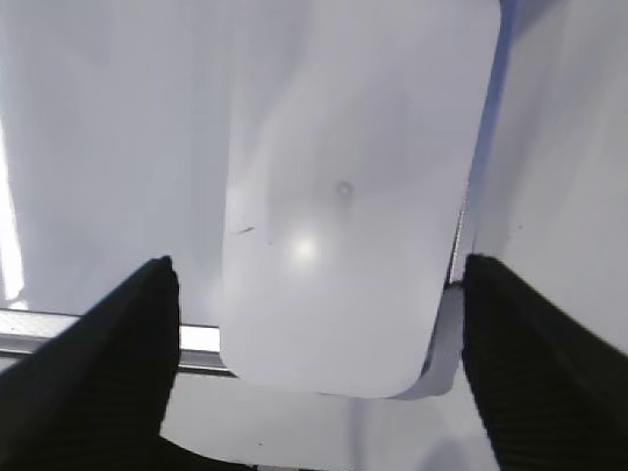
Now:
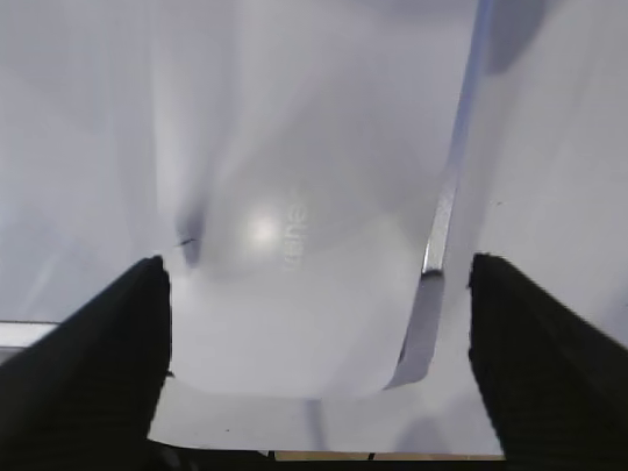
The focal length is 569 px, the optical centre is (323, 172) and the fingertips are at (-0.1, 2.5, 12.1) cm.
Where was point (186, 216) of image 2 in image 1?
[249, 206]
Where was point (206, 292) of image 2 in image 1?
[257, 282]
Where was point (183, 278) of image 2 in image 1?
[238, 266]
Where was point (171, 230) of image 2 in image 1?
[236, 218]
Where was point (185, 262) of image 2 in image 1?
[242, 250]
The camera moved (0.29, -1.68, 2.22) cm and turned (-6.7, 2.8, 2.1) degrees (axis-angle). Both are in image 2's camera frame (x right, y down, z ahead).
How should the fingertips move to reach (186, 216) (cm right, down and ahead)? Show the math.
In image 1: (249, 206)
Lens distortion: small
With the camera's turn undone = (249, 206) rotated by (6.7, -2.8, -2.1) degrees = (221, 143)
Disparity in y = 143 - 216 = -73 px
Pixels from centre = 143 - 172 = -29 px
Depth = (focal length * move down - pixels from centre * move ahead) / disparity = (569 * (-1.68) - (-29) * 2.22) / (-73) = (-955.92 - (-64.38)) / (-73) = -891.54 / (-73) = 12.2 cm
Right of the camera = (x - centre x) * depth / focal length = (186 - 323) * 12.2 / 569 = -2.9 cm
Down from the camera = (y - centre y) * depth / focal length = (216 - 172) * 12.2 / 569 = 0.9 cm
From the fingertips = (right, down, depth) - fingertips = (-2.9, 0.9, 12.2) - (-0.1, 2.5, 12.1) = (-2.8, -1.6, 0.1) cm
If I closed now, would that point be between the fingertips? maybe
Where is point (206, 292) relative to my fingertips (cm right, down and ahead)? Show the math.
In image 1: (257, 282)
Lens distortion: small
With the camera's turn undone = (257, 282) rotated by (6.7, -2.8, -2.1) degrees = (233, 218)
Disparity in y = 218 - 292 = -74 px
Pixels from centre = 218 - 172 = 46 px
Depth = (focal length * move down - pixels from centre * move ahead) / disparity = (569 * (-1.68) - 46 * 2.22) / (-74) = (-955.92 - 102.12) / (-74) = -1058.04 / (-74) = 14.3 cm
Right of the camera = (x - centre x) * depth / focal length = (206 - 323) * 14.3 / 569 = -2.9 cm
Down from the camera = (y - centre y) * depth / focal length = (292 - 172) * 14.3 / 569 = 3.0 cm
From the fingertips = (right, down, depth) - fingertips = (-2.9, 3.0, 14.3) - (-0.1, 2.5, 12.1) = (-2.8, 0.5, 2.2) cm
If I closed now, would that point be between the fingertips? no
